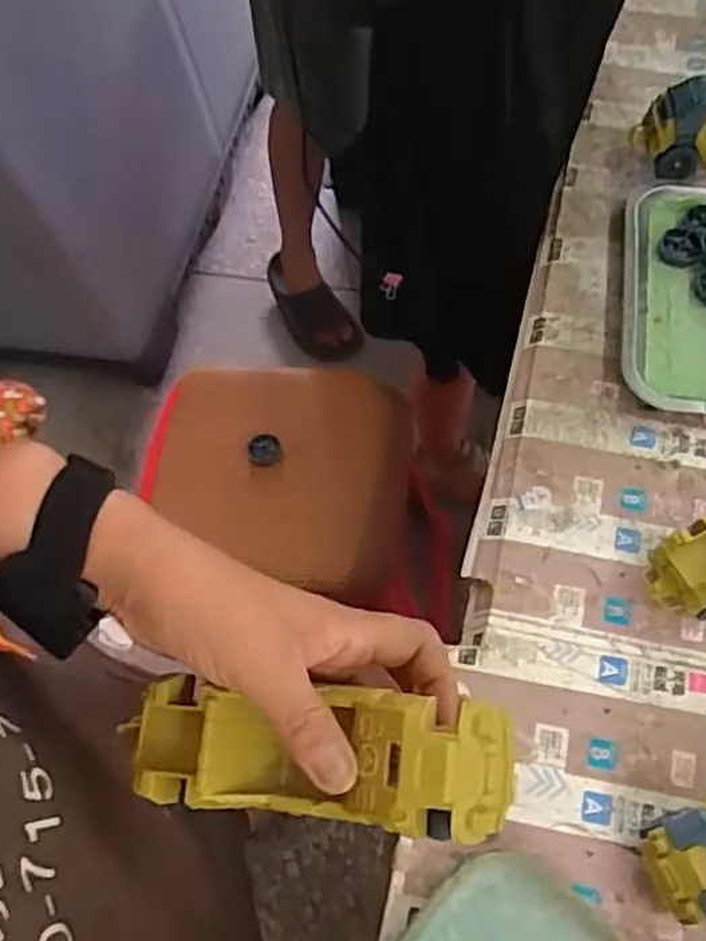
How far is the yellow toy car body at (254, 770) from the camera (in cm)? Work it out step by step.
Opposite edges: (128, 728), (514, 780)
Real size ~ 16.6 cm
Size in pixels = sqrt((514 - 128)**2 + (780 - 728)**2) = 389 px
Focal length ~ 780 px
Distance from the camera = focal length * real size / size in pixels = 780 * 16.6 / 389 = 33.3 cm
